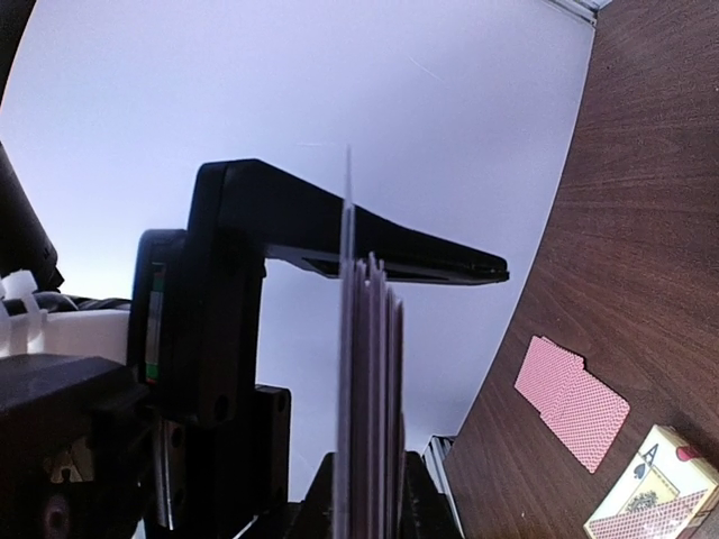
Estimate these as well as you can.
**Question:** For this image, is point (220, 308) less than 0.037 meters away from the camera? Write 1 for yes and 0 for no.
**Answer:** 0

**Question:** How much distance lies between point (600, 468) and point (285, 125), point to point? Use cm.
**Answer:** 50.8 centimeters.

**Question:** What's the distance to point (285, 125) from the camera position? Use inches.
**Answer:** 18.5 inches.

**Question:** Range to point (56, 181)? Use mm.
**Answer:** 470 millimeters.

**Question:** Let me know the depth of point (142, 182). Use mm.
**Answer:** 477 millimeters.

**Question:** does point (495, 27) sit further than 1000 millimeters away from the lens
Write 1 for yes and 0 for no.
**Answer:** 0

